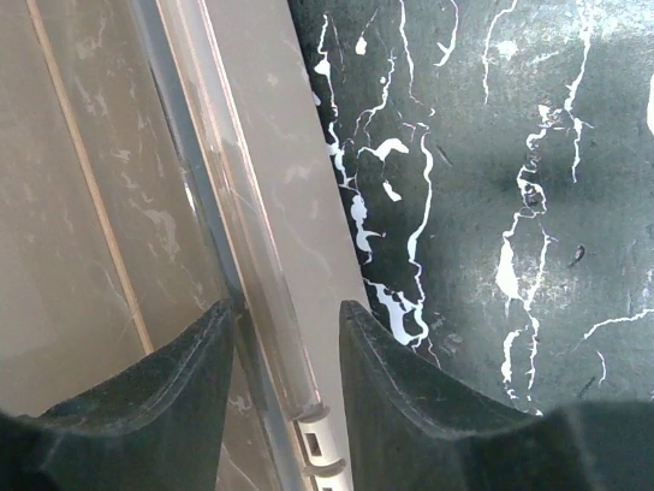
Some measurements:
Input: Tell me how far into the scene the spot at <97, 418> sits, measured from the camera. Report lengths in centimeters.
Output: The spot at <97, 418> sits 6.7 cm from the camera.
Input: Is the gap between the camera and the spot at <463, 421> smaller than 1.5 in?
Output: No
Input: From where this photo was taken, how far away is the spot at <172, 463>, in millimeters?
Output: From the viewpoint of this photo, the spot at <172, 463> is 74 mm away.
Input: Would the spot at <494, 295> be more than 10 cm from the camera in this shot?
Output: Yes
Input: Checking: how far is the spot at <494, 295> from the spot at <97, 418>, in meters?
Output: Straight-line distance, the spot at <494, 295> to the spot at <97, 418>: 0.208 m.
